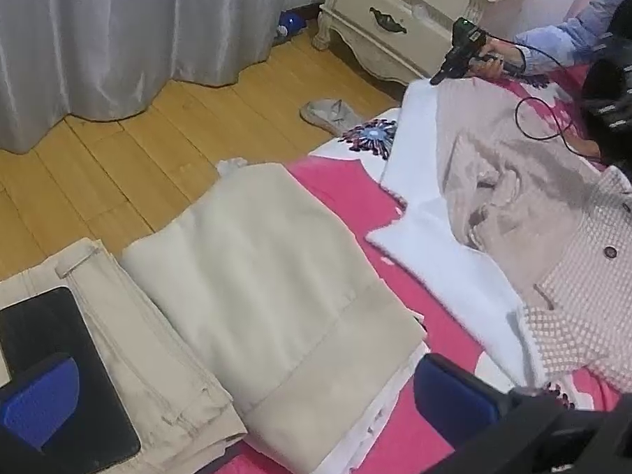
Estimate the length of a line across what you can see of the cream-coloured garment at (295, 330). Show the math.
True span: about 30.0 cm
Edges: (198, 200), (360, 417)
Span in the image = sqrt((360 - 198)^2 + (417 - 200)^2) = 271 px
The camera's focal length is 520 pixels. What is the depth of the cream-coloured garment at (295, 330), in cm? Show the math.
Depth = focal length * true span / span in the image = 520 * 30.0 / 271 = 57.6 cm
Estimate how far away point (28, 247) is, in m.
1.187
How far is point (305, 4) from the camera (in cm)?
184.6
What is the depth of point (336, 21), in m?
1.690
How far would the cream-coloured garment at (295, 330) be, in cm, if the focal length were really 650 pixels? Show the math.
Depth = focal length * true span / span in the image = 650 * 30.0 / 271 = 72.0 cm
